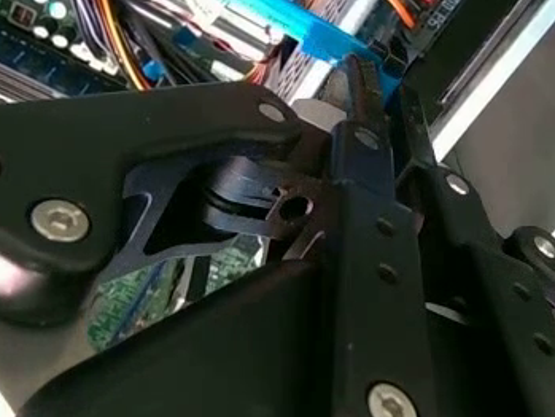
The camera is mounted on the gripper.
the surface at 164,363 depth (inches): 2.8
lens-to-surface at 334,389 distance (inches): 2.6
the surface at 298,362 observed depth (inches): 3.1
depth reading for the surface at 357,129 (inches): 4.9
